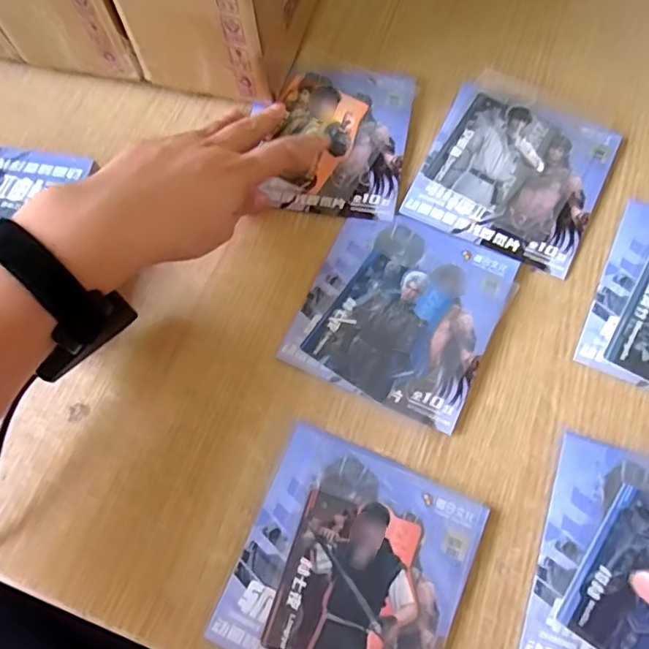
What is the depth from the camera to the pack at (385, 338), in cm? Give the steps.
Opposite edges: (317, 272), (486, 347)
Actual size across the view ~ 12.9 cm
Size in pixels = sqrt((486 - 317)**2 + (347 - 272)**2) = 185 px
Focal length ~ 560 px
Depth = focal length * actual size / size in pixels = 560 * 12.9 / 185 = 39.0 cm
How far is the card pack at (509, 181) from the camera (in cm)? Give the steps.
Opposite edges: (433, 142), (593, 207)
Actual size across the view ~ 13.3 cm
Size in pixels = sqrt((593 - 433)**2 + (207 - 142)**2) = 173 px
Depth = focal length * actual size / size in pixels = 560 * 13.3 / 173 = 43.1 cm
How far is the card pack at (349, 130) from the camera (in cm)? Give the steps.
Opposite edges: (350, 70), (326, 214)
Actual size across the view ~ 11.6 cm
Size in pixels = sqrt((350 - 326)**2 + (214 - 70)**2) = 146 px
Depth = focal length * actual size / size in pixels = 560 * 11.6 / 146 = 44.5 cm
